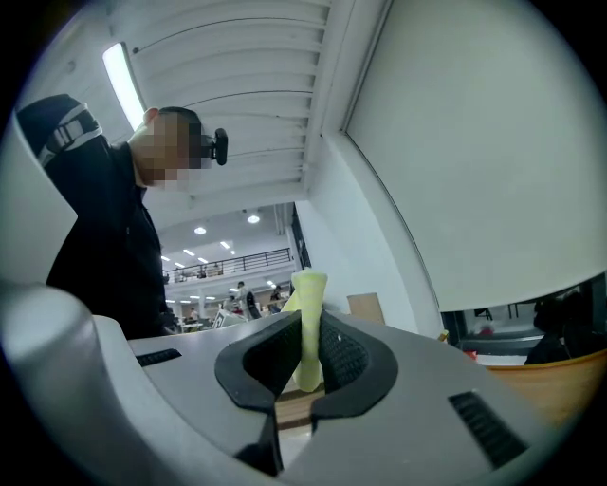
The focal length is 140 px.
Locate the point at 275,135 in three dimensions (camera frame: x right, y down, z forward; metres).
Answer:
(-0.410, -1.314, 1.513)

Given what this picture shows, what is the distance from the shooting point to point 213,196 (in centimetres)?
207.4

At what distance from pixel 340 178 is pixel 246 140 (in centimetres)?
126.8

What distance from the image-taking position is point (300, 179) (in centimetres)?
229.7

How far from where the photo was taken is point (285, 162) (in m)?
1.938

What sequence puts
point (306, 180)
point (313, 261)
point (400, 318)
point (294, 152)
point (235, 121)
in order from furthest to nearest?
point (313, 261) > point (306, 180) > point (294, 152) > point (235, 121) > point (400, 318)

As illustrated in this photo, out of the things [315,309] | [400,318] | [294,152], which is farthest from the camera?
[294,152]

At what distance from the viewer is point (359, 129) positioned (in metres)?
1.073

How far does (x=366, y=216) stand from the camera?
39.99 inches

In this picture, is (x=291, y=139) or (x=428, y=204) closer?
(x=428, y=204)

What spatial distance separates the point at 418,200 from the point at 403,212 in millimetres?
150

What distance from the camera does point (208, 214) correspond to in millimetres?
2057

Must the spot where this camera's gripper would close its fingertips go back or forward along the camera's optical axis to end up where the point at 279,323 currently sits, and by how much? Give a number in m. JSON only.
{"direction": "back", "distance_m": 0.021}

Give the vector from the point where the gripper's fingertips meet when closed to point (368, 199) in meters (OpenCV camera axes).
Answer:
(0.433, -0.351, 0.853)

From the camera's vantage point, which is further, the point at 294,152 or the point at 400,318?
the point at 294,152

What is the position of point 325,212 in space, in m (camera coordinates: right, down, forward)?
(0.219, -0.378, 1.811)

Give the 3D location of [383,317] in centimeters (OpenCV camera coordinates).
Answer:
(59.3, 60.2, 98.5)

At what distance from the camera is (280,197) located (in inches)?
87.24

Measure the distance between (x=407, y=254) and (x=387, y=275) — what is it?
7.64 inches

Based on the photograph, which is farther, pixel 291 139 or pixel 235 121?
pixel 291 139

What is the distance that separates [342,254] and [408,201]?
898 mm

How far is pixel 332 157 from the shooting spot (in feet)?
4.333

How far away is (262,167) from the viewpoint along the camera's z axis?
6.290 feet

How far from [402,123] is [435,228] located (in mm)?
690

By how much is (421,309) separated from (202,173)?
9.197 feet

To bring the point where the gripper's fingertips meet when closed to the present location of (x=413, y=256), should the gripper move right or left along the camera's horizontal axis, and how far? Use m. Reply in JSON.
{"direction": "right", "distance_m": 0.689}

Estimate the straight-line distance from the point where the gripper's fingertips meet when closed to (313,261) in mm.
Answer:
2939
